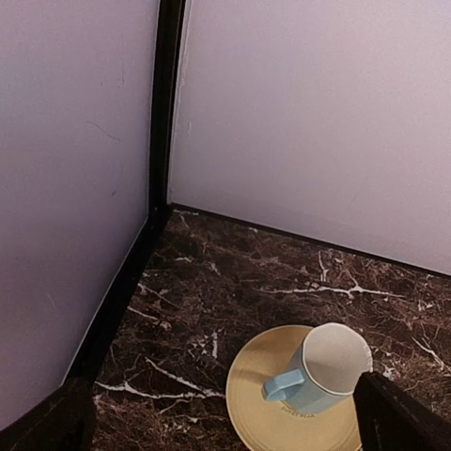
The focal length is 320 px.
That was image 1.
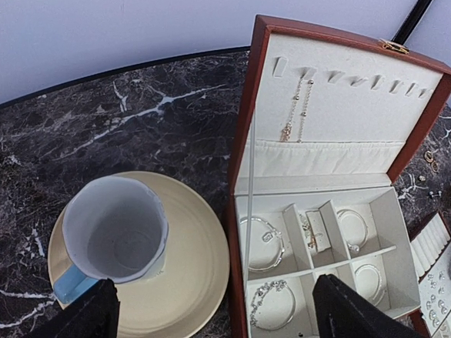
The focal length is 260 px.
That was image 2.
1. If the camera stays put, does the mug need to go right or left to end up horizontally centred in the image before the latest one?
left
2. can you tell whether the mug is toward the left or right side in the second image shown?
left
